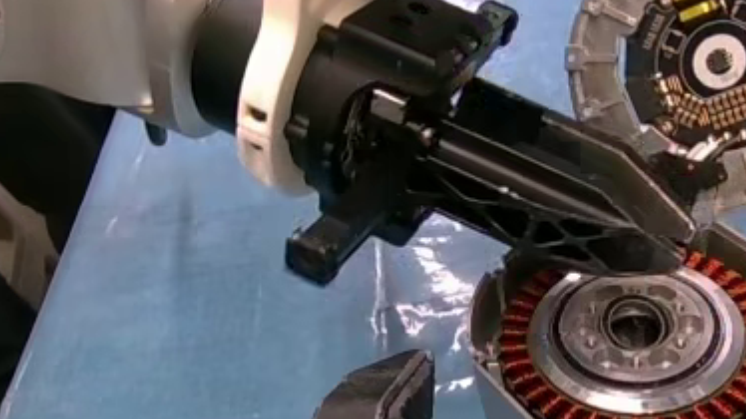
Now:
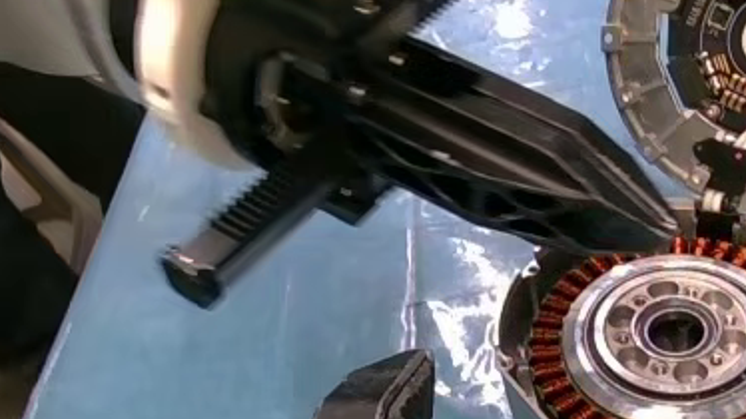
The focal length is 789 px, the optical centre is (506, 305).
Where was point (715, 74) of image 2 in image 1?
[668, 93]
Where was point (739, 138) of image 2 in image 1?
[690, 151]
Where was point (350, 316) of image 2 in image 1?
[322, 321]
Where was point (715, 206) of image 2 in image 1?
hidden
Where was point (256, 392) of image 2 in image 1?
[232, 394]
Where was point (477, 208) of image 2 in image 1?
moved
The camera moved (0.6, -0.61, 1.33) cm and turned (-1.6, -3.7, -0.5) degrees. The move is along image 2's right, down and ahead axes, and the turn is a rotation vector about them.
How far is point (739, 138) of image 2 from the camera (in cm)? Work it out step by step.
Match in image 1: (690, 151)
Lens distortion: small
With the camera's turn undone = (690, 151) rotated by (1.6, 3.7, 0.5) degrees = (747, 127)
Parallax in y = 127 - 138 = -11 px
Pixels from centre = 127 - 305 = -178 px
Depth = (focal length * move down - pixels from centre * move ahead) / parallax = (789 * (-0.61) - (-178) * 1.33) / (-11) = (-481.29 - (-236.74)) / (-11) = -244.55 / (-11) = 22.2 cm
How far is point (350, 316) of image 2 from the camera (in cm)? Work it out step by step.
Match in image 1: (322, 321)
Lens distortion: small
With the camera's turn undone = (322, 321) rotated by (1.6, 3.7, 0.5) degrees = (375, 298)
Parallax in x = 375 - 350 = 25 px
Pixels from centre = 375 - 506 = -131 px
Depth = (focal length * move right - pixels from centre * move ahead) / parallax = (789 * 0.6 - (-131) * 1.33) / 25 = (473.4 - (-174.23)) / 25 = 647.63 / 25 = 25.9 cm
